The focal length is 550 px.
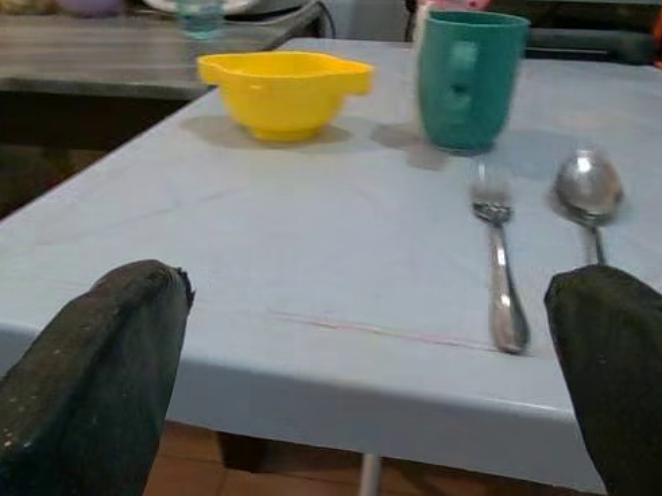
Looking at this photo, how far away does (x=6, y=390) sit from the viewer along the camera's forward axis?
62mm

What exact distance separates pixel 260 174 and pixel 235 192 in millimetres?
33

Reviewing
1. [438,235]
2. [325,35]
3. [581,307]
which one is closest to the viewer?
[581,307]

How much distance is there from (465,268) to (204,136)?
264 mm

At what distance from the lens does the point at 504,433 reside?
0.20m

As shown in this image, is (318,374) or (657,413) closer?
(657,413)

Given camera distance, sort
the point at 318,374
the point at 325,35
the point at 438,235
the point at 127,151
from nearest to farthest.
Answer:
the point at 318,374
the point at 438,235
the point at 127,151
the point at 325,35

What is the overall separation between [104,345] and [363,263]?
206 millimetres

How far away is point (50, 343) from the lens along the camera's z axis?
0.224 feet

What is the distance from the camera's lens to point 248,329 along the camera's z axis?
0.749 ft

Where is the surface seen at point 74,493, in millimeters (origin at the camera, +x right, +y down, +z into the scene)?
(-29, 28, 61)

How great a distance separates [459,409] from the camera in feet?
0.66

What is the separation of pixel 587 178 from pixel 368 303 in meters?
0.18

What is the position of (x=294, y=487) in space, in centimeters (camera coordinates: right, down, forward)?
(-6.3, 41.7, 94.4)

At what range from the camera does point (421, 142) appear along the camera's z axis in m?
0.43

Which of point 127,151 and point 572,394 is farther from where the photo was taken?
point 127,151

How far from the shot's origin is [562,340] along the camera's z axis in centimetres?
9.8

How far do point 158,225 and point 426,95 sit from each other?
225 mm

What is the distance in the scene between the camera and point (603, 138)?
44.5cm

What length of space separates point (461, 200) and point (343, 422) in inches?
6.73

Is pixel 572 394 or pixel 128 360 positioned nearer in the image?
pixel 128 360

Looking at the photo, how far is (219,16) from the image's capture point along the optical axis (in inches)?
32.46

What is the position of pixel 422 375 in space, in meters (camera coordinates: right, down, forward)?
(0.035, 0.049, 0.208)
